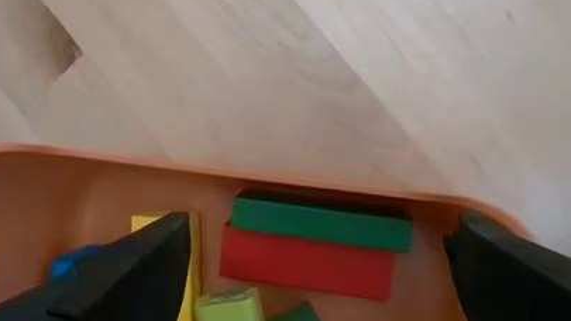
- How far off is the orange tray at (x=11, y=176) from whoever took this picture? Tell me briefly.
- The orange tray at (x=11, y=176) lies at roughly 17.2 cm from the camera.
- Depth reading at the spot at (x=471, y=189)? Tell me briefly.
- The spot at (x=471, y=189) has a depth from the camera of 20.8 cm.
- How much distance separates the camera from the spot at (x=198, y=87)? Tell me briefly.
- The spot at (x=198, y=87) has a depth from the camera of 21.9 cm.
